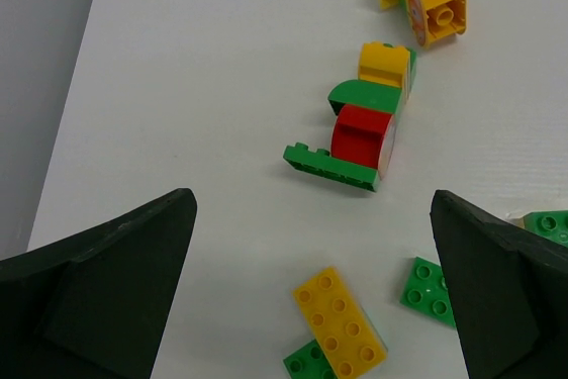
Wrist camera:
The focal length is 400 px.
Prompt: Should a planner that only sees the left half of the picture be able to grasp the green square brick seen at <567, 228>?
Response: no

Prompt: If the yellow brick seen at <351, 345> is handed over to where the green square brick seen at <567, 228> sits, which way does it travel in the image, left or right?
Response: right

